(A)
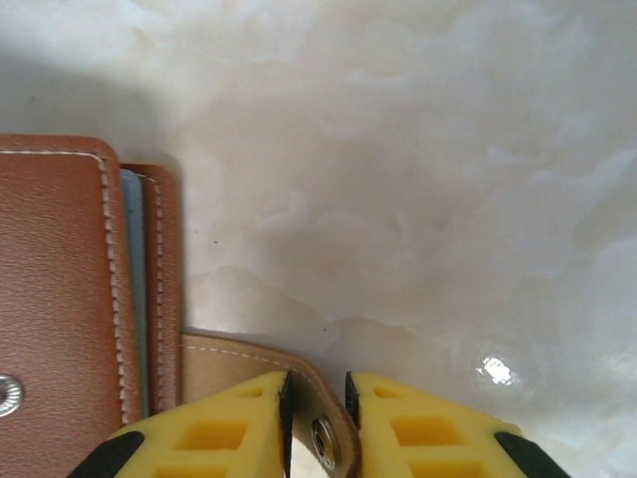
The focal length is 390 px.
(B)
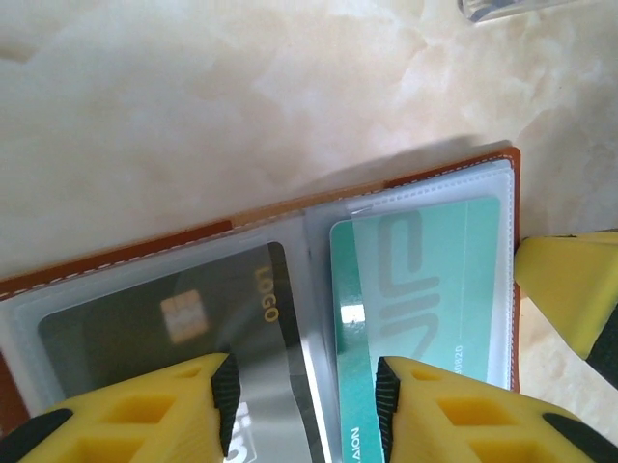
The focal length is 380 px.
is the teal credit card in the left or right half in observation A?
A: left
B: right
A: left
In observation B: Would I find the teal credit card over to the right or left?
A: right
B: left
A: right
